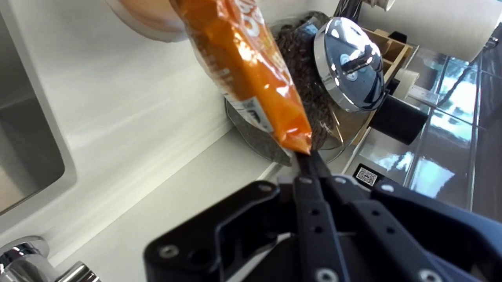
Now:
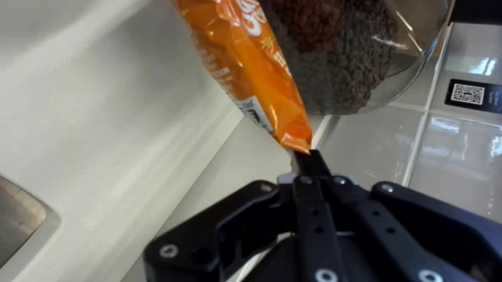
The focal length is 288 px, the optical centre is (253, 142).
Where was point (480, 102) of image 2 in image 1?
[372, 184]
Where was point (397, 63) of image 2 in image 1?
[330, 141]
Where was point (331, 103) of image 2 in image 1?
[280, 154]
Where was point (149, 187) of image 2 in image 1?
[134, 176]
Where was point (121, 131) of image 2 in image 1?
[138, 130]
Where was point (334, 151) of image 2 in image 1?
hidden
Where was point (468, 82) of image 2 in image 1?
[369, 169]
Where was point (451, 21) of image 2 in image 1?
[369, 125]
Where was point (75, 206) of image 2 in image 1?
[89, 174]
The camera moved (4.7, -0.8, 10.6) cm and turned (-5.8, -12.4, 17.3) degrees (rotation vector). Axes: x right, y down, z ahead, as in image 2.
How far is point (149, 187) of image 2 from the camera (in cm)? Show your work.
In image 1: (134, 176)
Lens distortion: small
Without the rotation = (134, 176) rotated by (5.8, 12.4, -17.3) degrees = (212, 168)
Disparity in x = 212 - 149 = 63 px
Pixels from centre = 212 - 253 = -41 px
Depth = (focal length * move right - pixels from centre * move ahead) / disparity = (288 * 4.7 - (-41) * 10.6) / 63 = (1353.6 - (-434.6)) / 63 = 1788.2 / 63 = 28.4 cm
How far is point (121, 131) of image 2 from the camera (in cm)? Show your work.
In image 1: (138, 130)
Lens distortion: small
Without the rotation = (138, 130) rotated by (5.8, 12.4, -17.3) degrees = (202, 126)
Disparity in x = 202 - 121 = 81 px
Pixels from centre = 202 - 253 = -51 px
Depth = (focal length * move right - pixels from centre * move ahead) / disparity = (288 * 4.7 - (-51) * 10.6) / 81 = (1353.6 - (-540.6)) / 81 = 1894.2 / 81 = 23.4 cm
